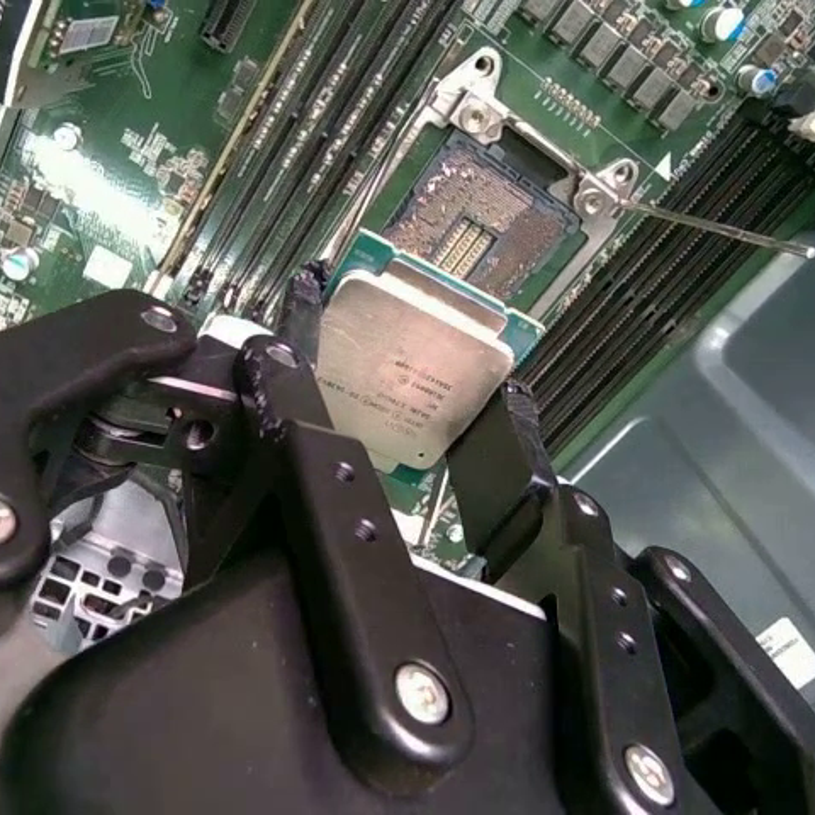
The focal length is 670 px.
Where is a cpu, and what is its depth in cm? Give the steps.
Pixel: (415, 382)
Endpoints: (319, 320), (482, 407)
Size in pixels = √((482 - 319)² + (407 - 320)²) = 185 px
Physical size ≈ 4.2 cm
Depth = focal length · physical size / size in pixels = 670 · 4.2 / 185 = 15.2 cm
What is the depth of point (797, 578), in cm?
17.1
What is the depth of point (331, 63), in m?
0.190
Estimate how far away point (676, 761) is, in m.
0.072
